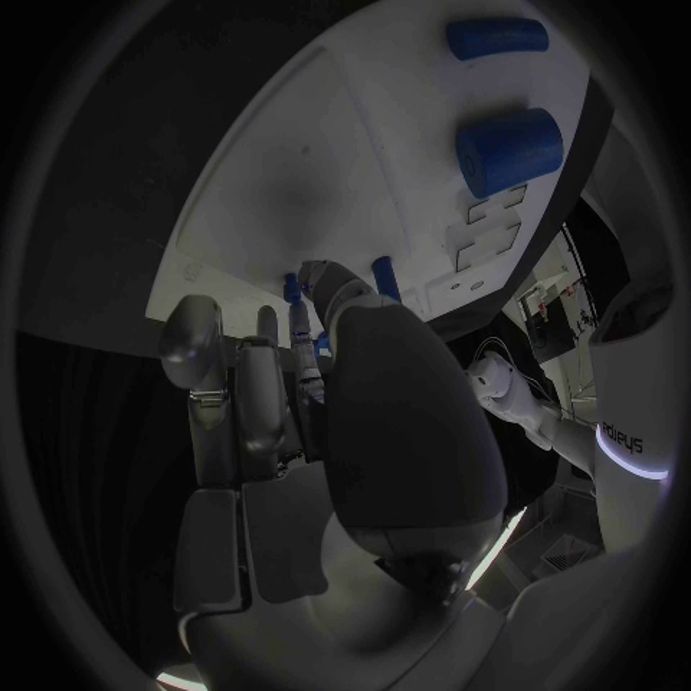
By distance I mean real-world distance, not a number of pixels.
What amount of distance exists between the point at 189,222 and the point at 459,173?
0.525 ft

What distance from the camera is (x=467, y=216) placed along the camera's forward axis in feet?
0.381

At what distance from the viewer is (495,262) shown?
19.4cm

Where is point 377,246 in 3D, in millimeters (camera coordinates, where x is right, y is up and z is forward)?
(27, 57, 132)

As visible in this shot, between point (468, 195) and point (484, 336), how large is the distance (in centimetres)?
135.3

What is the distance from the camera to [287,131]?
0.057 metres

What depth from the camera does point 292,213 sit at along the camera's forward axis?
9.2cm

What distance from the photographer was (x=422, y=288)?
23.0 centimetres

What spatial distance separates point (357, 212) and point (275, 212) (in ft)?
0.151

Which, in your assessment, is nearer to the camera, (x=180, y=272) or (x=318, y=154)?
(x=318, y=154)

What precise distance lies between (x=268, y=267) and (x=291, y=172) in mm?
58

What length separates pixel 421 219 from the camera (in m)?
0.131

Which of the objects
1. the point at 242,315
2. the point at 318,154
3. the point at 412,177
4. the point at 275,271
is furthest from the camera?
the point at 242,315

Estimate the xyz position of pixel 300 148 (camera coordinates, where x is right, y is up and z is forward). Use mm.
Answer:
(-17, 65, 64)

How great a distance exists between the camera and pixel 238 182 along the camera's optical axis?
0.067 m

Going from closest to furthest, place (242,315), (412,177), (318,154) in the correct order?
1. (318,154)
2. (412,177)
3. (242,315)

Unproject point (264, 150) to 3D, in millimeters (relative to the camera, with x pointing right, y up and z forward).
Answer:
(-31, 63, 60)

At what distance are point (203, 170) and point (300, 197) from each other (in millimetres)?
54

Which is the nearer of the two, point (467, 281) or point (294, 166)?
point (294, 166)

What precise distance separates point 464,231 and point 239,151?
0.159m

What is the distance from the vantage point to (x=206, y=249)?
90 millimetres

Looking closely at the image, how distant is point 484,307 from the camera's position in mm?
401

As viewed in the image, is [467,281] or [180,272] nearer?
[180,272]
